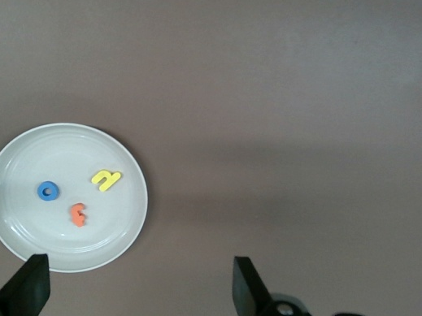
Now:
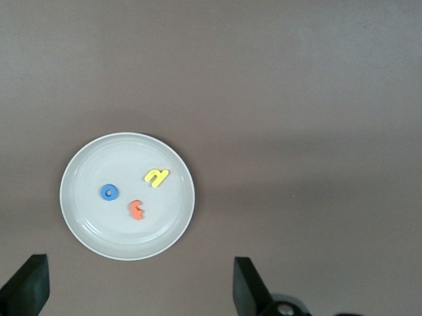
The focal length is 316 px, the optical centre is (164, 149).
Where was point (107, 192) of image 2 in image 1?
[46, 191]
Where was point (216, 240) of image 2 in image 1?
[166, 258]
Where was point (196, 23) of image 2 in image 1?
[173, 7]
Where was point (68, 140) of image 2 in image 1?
[4, 123]
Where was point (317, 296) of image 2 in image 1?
out of view
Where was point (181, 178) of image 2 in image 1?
[134, 184]
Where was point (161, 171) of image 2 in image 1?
[112, 174]
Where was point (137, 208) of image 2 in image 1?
[80, 212]
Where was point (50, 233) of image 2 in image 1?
out of view
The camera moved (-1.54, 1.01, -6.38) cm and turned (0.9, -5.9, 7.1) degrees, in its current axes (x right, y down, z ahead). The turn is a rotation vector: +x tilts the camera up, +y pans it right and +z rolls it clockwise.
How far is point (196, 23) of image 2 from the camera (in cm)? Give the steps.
Same point in image 1: (173, 7)
Lens distortion: small
With the camera's turn undone = (173, 7) rotated by (-0.9, 5.9, -7.1) degrees = (188, 10)
Parallax in y = 10 - 23 = -13 px
Pixels from centre = 10 - 149 = -139 px
Depth = (focal length * move down - pixels from centre * move ahead) / parallax = (316 * 1.01 - (-139) * (-6.38)) / (-13) = (319.16 - 886.82) / (-13) = -567.66 / (-13) = 43.7 cm
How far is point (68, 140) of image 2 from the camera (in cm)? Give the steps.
Same point in image 1: (4, 123)
Lens distortion: small
With the camera's turn undone = (4, 123) rotated by (-0.9, 5.9, -7.1) degrees = (41, 146)
Parallax in x = 41 - 68 = -27 px
Pixels from centre = 41 - 164 = -123 px
Depth = (focal length * move right - pixels from centre * move ahead) / parallax = (316 * (-1.54) - (-123) * (-6.38)) / (-27) = (-486.64 - 784.74) / (-27) = -1271.38 / (-27) = 47.1 cm
